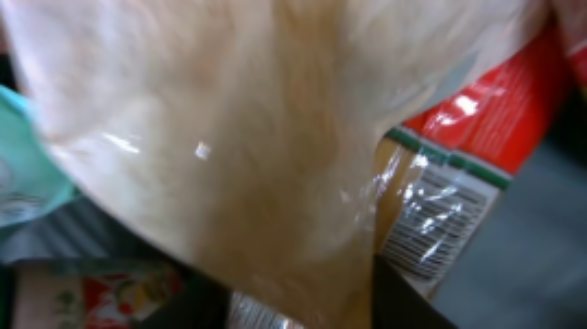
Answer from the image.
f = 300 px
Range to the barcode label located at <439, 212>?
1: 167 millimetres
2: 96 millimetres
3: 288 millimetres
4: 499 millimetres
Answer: 2
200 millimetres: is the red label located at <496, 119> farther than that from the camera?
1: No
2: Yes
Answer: 1
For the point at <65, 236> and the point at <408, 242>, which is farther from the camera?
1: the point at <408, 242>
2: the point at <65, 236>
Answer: 2
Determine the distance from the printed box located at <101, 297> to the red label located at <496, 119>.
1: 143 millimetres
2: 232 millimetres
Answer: 1
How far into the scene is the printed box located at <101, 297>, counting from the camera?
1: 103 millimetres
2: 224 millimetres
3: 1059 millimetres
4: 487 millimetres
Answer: 1
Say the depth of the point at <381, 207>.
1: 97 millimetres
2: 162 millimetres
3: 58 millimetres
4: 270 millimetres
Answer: 1
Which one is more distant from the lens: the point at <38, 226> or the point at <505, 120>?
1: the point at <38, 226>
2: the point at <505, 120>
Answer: 1
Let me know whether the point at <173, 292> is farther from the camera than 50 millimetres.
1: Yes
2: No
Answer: 1
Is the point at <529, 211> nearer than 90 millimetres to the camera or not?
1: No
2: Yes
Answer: 1
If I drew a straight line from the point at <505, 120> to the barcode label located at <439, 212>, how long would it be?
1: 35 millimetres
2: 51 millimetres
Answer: 1
